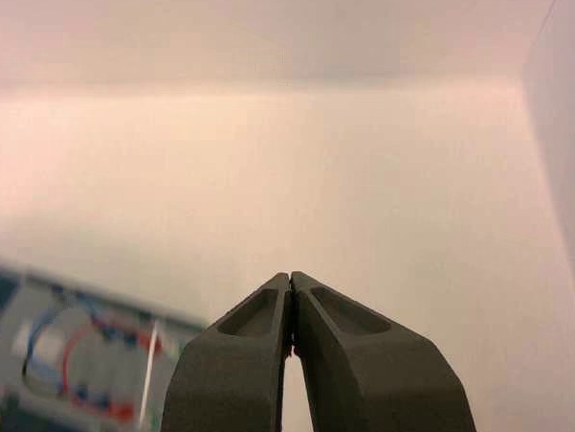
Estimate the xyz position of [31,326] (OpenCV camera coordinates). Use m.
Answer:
(-0.246, 0.106, 0.376)

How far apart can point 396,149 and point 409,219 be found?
0.111 meters

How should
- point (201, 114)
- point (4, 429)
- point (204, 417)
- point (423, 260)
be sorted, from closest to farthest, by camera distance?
point (204, 417) < point (4, 429) < point (423, 260) < point (201, 114)

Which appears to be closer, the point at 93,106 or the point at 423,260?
the point at 423,260

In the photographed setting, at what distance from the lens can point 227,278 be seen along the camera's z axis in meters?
0.479

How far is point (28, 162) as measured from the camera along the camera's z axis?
1.971ft

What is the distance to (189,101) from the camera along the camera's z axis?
0.643 meters

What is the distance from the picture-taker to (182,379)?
0.071 m

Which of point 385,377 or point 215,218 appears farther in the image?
point 215,218

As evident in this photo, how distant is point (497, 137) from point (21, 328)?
60.5 centimetres

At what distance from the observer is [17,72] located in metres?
0.633

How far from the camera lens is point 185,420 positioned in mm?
68

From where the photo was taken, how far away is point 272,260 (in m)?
0.487

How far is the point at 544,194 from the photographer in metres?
0.507

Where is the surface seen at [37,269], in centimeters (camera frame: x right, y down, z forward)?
(-31.9, 6.9, 50.2)

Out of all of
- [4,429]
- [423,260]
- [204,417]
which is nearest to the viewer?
[204,417]

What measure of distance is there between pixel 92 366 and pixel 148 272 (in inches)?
5.88

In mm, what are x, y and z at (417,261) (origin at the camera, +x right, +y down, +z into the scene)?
(148, 53, 473)

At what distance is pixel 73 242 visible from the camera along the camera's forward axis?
0.520m

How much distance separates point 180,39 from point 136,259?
0.316 m

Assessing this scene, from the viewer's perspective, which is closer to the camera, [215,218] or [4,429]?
[4,429]

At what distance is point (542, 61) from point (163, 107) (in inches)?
21.08

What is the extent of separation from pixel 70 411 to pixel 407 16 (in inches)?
22.80
